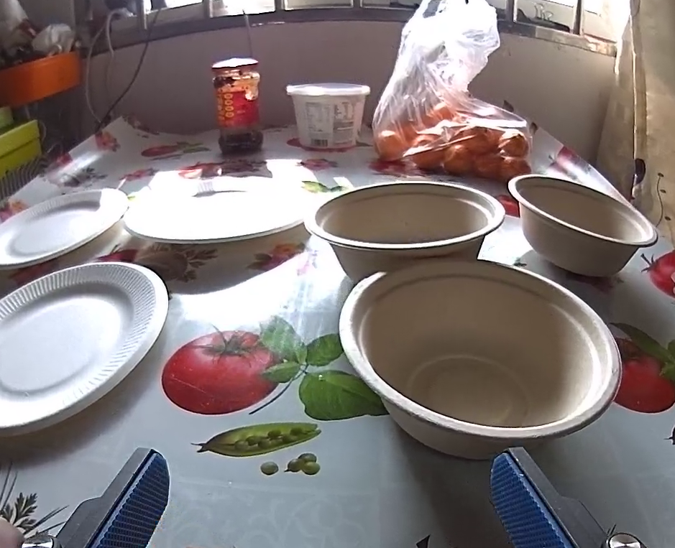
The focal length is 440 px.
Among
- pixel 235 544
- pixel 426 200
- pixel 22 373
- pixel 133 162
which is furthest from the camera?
pixel 133 162

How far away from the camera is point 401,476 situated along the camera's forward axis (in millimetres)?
174

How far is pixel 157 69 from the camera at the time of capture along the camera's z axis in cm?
75.5

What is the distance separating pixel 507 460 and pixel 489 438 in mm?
41

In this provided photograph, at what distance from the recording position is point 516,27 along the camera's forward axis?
681 millimetres

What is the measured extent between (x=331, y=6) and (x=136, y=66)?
0.39 metres

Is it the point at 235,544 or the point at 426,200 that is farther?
the point at 426,200

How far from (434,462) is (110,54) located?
3.036ft

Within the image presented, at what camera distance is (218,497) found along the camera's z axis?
164 mm

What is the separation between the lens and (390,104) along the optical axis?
1.765ft

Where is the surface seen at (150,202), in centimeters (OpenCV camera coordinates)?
(-20.3, -8.2, 45.1)

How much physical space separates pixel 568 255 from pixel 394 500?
224 millimetres

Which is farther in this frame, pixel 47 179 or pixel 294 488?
pixel 47 179

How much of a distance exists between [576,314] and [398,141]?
0.39 meters

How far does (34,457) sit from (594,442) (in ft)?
0.94

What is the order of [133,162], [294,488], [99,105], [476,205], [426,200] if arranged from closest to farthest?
[294,488] → [476,205] → [426,200] → [133,162] → [99,105]

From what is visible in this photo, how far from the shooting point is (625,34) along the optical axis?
22.93 inches

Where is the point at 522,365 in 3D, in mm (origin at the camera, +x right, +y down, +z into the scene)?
(101, 47, 221)

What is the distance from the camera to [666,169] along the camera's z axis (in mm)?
485

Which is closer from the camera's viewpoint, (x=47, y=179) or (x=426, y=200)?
(x=426, y=200)

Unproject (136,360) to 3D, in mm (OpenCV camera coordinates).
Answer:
(-111, 45, 223)

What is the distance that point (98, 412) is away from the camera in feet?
0.67

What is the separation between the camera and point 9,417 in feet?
0.60
